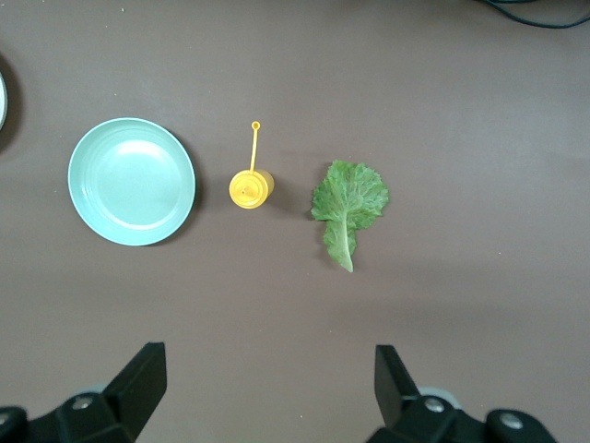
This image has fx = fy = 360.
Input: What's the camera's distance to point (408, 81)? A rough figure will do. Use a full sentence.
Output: Looking through the camera, point (408, 81) is about 56 centimeters away.
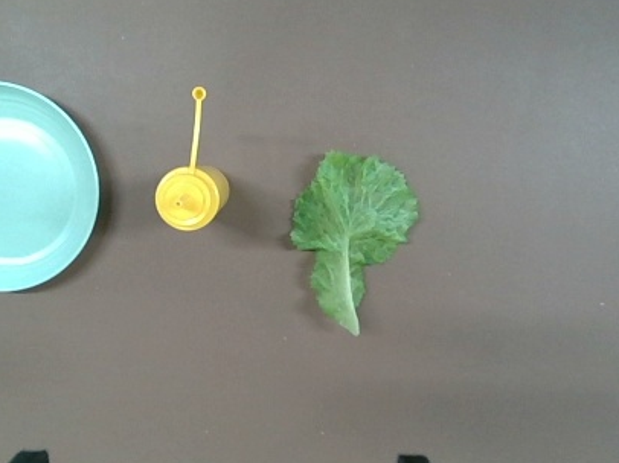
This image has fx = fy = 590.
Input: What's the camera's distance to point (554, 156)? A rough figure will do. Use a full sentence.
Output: Looking through the camera, point (554, 156) is about 60 centimeters away.
